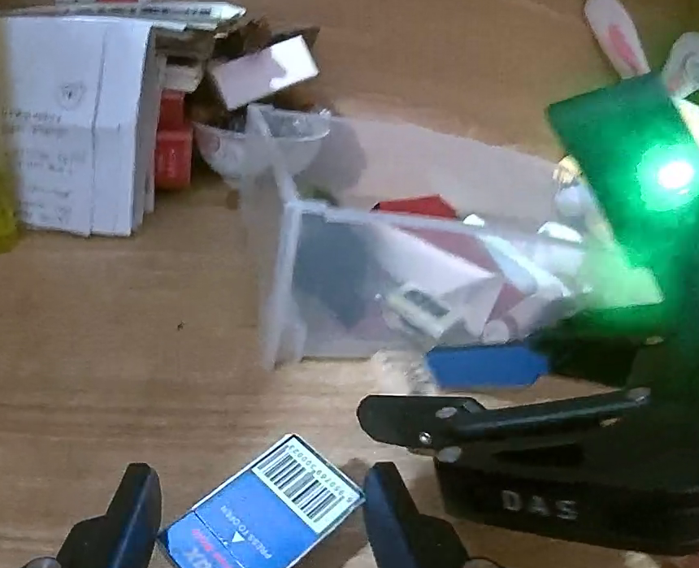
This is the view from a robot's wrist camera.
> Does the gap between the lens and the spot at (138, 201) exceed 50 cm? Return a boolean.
False
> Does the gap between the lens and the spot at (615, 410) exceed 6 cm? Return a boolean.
True
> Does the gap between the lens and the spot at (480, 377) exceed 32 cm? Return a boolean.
False
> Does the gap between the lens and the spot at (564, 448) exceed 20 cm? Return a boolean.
False
